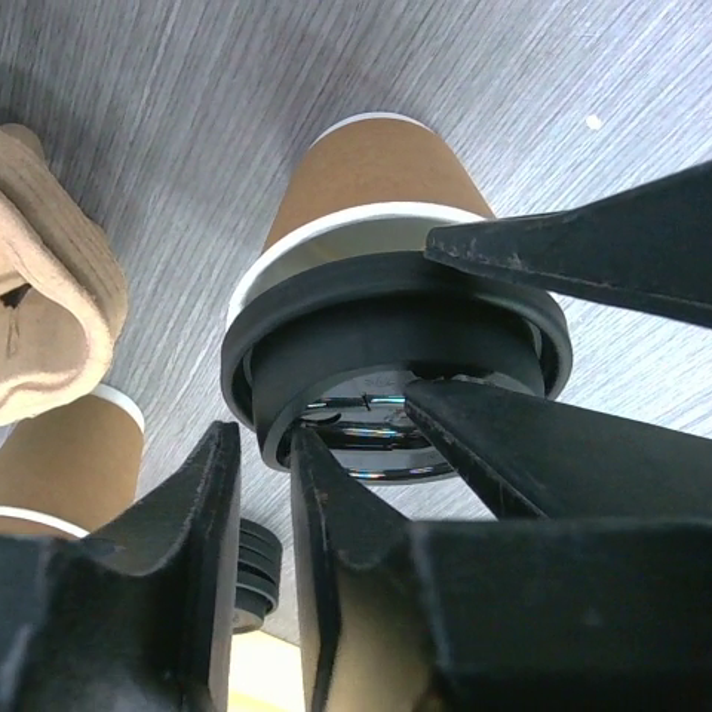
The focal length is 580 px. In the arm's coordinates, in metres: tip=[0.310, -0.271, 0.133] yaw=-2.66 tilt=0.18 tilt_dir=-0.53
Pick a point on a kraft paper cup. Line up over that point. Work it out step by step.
Kraft paper cup: pixel (63, 475)
Where the gripper would land: (264, 430)
Error right in the image ≈ -0.098 m
Error up in the image ≈ -0.102 m
Image right, in the arm's axes = (cos(yaw), sin(yaw)) = (cos(-2.66), sin(-2.66)) = (-0.886, -0.463)
Image up, in the arm's axes = (-sin(yaw), cos(yaw)) = (0.463, -0.886)
Move = error right × image right + error up × image up = -0.098 × (-0.886, -0.463) + (-0.102) × (0.463, -0.886) = (0.040, 0.136) m
Target = tip + move = (0.310, -0.271) + (0.040, 0.136) = (0.350, -0.135) m
Distance to move = √(0.040² + 0.136²) = 0.142 m
Already lined up (within 0.02 m)? 0.142 ≥ 0.02, so no
